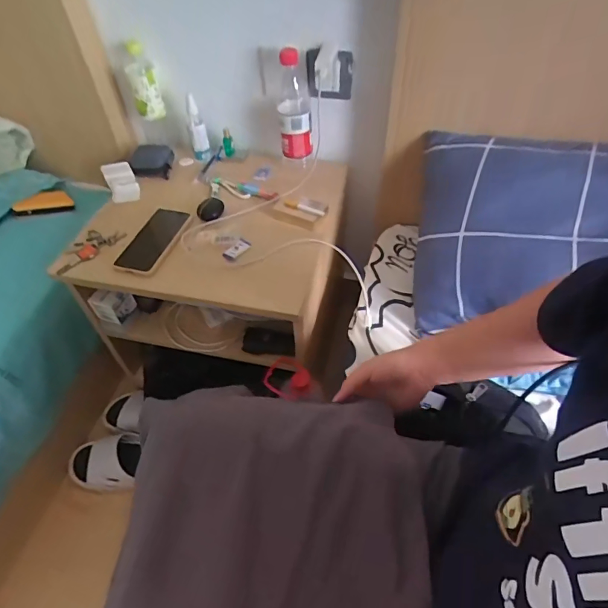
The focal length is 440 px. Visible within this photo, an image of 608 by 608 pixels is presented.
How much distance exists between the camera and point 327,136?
0.954 m

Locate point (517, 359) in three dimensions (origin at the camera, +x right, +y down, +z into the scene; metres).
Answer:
(0.227, 0.059, 0.462)

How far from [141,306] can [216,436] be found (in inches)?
20.53

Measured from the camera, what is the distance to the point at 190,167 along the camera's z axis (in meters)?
0.996

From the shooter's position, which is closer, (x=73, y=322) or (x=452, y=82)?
(x=452, y=82)

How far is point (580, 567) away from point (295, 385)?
586mm

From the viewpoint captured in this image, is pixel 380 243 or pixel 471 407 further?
pixel 380 243

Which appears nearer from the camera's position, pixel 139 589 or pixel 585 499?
pixel 585 499

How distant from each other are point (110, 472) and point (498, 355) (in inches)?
32.70

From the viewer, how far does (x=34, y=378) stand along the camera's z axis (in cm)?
84.0

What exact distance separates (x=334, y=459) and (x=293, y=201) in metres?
0.497

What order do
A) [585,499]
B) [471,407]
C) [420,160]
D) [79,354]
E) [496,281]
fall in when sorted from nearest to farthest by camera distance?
[585,499], [471,407], [496,281], [420,160], [79,354]

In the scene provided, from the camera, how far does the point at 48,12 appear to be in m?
0.796

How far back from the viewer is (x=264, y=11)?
75.4 centimetres

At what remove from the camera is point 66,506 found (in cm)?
91.2

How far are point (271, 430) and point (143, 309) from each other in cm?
55.1

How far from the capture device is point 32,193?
3.310 feet

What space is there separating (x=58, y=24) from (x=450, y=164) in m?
0.760

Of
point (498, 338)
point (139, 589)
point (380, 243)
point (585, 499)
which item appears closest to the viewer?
point (585, 499)

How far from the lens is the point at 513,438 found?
46.3 centimetres

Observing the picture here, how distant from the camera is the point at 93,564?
881 millimetres

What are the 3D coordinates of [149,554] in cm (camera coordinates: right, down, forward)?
(-14.1, 22.9, 40.0)

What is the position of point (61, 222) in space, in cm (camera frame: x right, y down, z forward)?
(-54.4, -18.2, 98.0)
